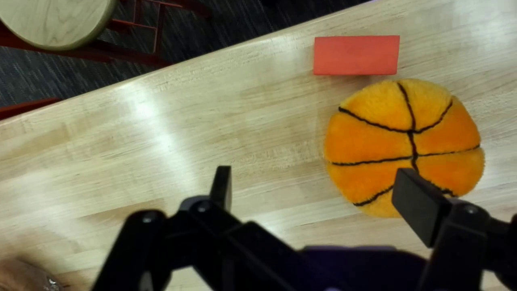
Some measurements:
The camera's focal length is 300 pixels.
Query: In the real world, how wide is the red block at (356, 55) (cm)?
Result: 3.7
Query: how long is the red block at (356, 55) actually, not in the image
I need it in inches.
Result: 3.2
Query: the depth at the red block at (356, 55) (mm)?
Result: 291
